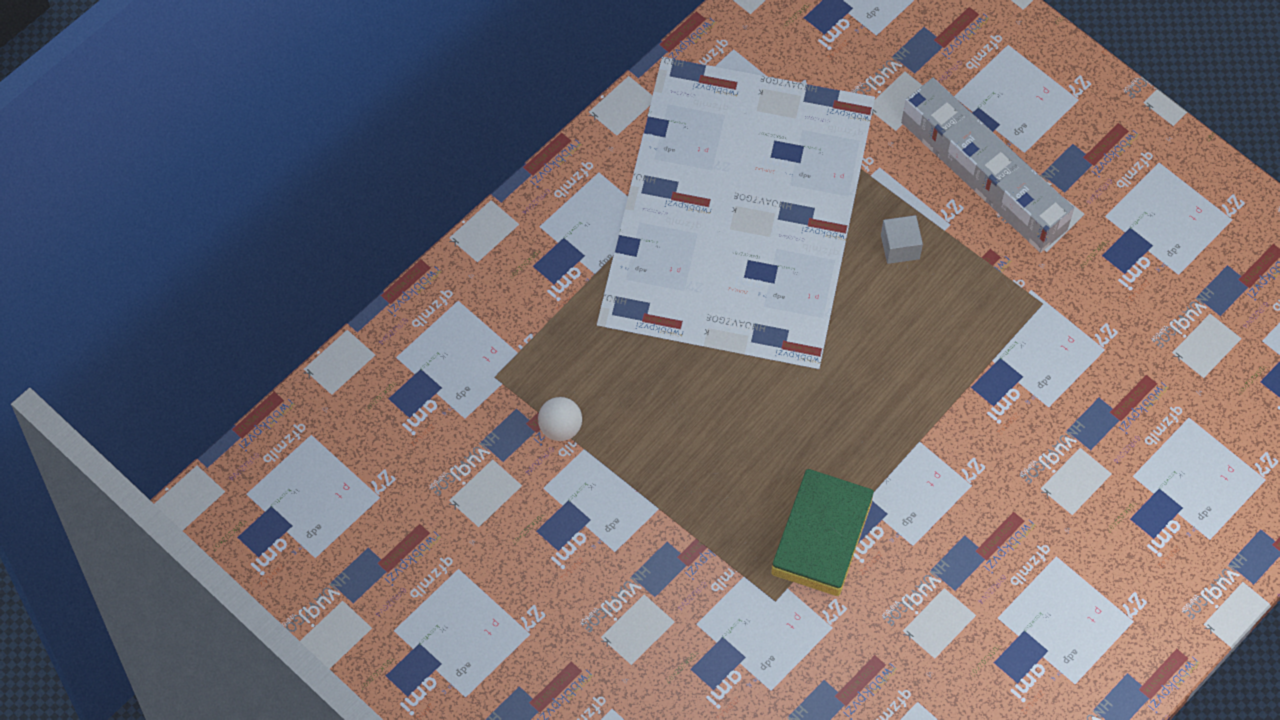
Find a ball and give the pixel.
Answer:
(560, 419)

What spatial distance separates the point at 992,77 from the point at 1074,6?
1112mm

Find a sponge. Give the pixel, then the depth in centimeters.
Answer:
[822, 532], 264.2 centimeters

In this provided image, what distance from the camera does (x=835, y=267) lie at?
109.66 inches

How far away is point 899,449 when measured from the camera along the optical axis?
270.6cm

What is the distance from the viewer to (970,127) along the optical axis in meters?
2.801

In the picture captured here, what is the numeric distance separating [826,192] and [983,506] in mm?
348

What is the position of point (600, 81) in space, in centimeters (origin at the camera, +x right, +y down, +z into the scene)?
(-4.5, -31.6, 336.8)

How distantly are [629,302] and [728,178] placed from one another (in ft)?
0.533

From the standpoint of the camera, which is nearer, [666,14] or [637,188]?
[637,188]

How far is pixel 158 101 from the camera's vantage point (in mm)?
2607

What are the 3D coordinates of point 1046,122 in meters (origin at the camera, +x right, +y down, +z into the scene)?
(0.391, -0.229, 2.858)

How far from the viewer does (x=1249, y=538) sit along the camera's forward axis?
2.674m

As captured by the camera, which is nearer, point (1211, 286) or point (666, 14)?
point (1211, 286)

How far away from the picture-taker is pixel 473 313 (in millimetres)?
2762

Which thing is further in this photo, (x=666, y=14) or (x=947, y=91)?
(x=666, y=14)

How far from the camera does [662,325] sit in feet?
9.045

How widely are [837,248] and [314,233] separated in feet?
1.892

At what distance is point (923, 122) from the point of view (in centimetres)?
281.6
